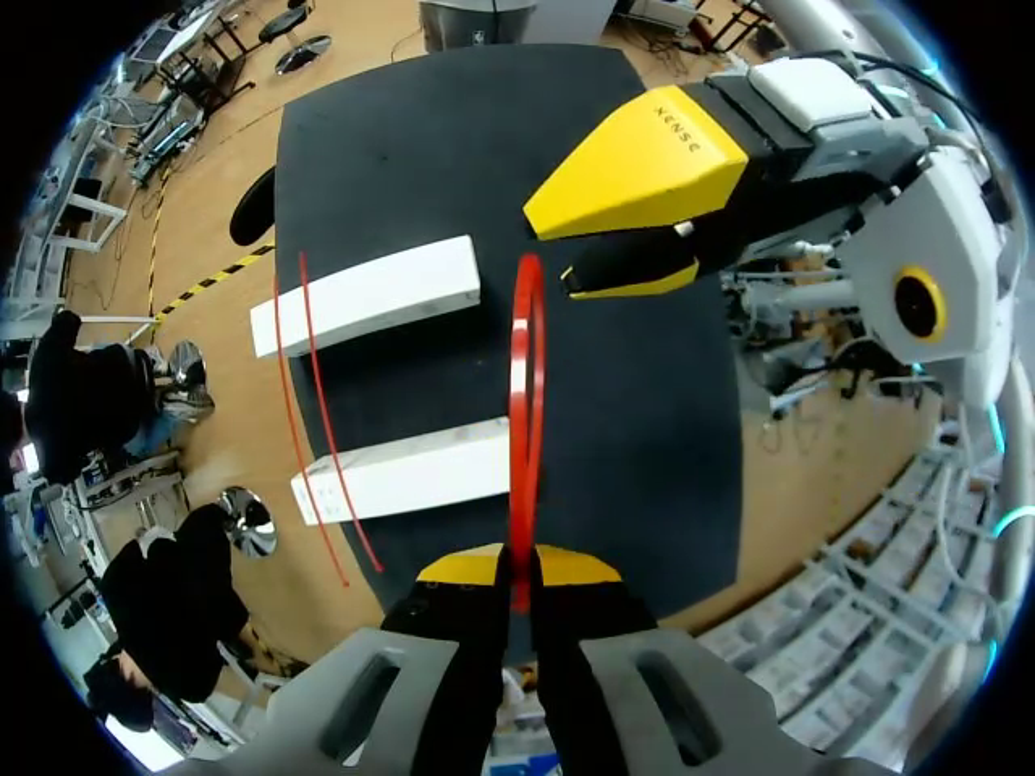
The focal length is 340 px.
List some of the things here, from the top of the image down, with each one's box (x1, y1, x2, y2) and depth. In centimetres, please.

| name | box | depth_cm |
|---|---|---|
| white rectangular block | [251, 236, 480, 357] | 33.0 |
| white rectangular block | [291, 417, 509, 525] | 35.4 |

